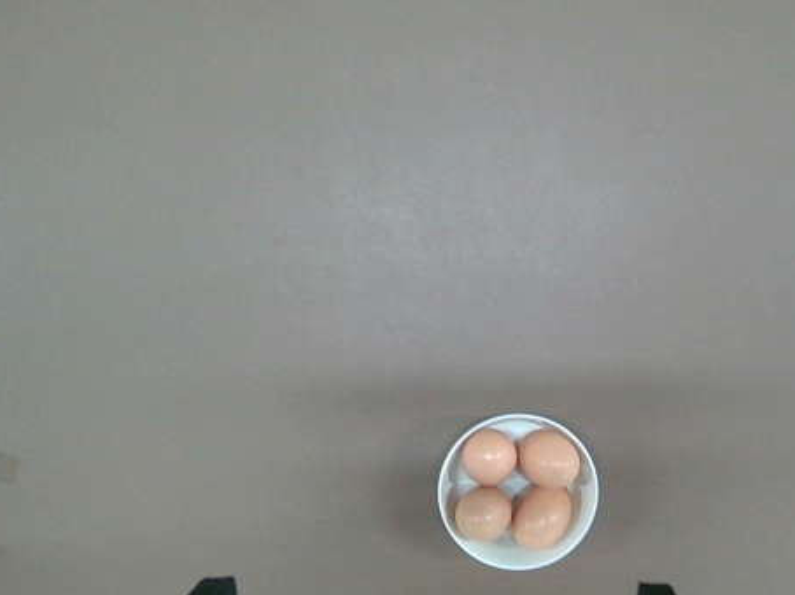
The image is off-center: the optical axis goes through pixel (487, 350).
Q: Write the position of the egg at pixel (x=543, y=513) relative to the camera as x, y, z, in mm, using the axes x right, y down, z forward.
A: (42, 121, 503)
